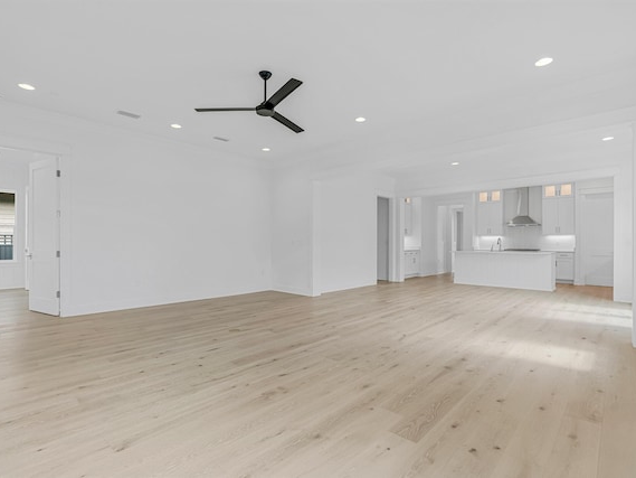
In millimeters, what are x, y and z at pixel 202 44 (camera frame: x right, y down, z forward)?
(-1048, -1768, 3163)

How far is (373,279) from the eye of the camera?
351 inches

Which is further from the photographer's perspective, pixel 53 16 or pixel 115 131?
pixel 115 131

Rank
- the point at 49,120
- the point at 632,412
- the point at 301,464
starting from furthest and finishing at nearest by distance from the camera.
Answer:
the point at 49,120, the point at 632,412, the point at 301,464

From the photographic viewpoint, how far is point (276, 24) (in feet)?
9.42

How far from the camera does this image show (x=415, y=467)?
5.65ft

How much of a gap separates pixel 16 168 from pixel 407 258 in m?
10.4

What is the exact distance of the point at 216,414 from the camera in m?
2.23

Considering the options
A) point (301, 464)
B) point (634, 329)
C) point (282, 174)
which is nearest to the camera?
point (301, 464)

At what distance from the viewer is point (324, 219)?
7642mm

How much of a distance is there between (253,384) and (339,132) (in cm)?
424

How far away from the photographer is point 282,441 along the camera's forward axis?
193 cm

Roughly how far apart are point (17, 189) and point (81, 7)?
7637 millimetres

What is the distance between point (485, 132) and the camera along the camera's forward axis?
4.56 metres

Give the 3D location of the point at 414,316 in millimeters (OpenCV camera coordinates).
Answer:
(1416, 1139, 5216)

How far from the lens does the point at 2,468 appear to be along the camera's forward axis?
5.45ft

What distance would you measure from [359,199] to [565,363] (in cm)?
587

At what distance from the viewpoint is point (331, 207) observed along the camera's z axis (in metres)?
7.81

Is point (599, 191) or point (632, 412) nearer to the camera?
point (632, 412)

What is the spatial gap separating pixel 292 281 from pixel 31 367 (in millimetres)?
4938

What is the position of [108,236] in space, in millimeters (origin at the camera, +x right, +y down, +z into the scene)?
(-3316, -36, 5479)

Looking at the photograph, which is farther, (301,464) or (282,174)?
(282,174)

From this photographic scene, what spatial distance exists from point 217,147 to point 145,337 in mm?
3900
